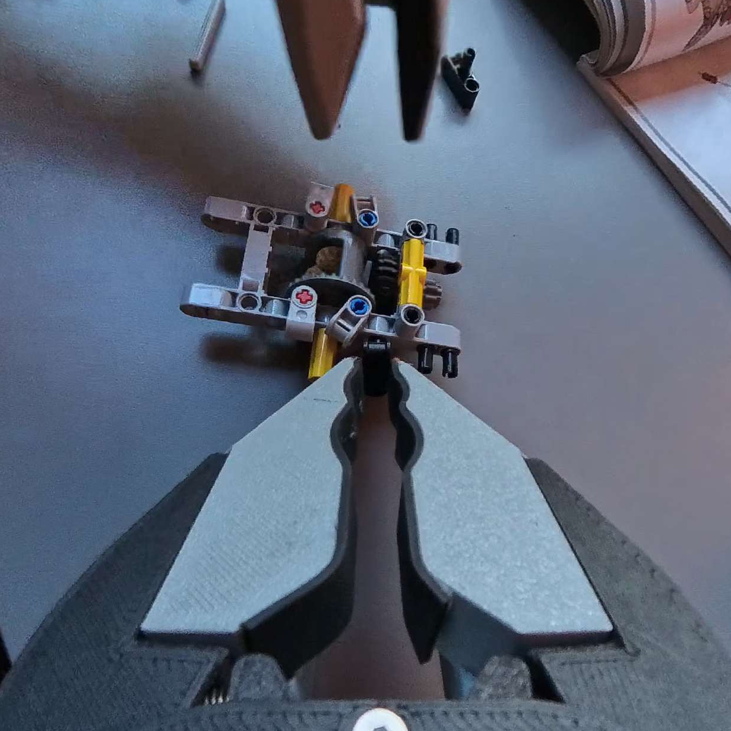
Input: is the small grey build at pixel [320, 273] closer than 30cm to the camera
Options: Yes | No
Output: Yes
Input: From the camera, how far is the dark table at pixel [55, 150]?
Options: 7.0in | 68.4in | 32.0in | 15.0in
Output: 7.0in
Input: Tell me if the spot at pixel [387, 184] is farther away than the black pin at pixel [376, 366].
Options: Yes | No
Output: Yes
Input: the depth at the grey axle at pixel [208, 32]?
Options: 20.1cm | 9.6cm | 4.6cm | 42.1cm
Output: 20.1cm
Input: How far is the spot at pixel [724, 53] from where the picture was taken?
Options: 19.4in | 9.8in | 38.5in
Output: 9.8in
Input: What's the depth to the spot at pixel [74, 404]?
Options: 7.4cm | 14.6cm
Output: 14.6cm
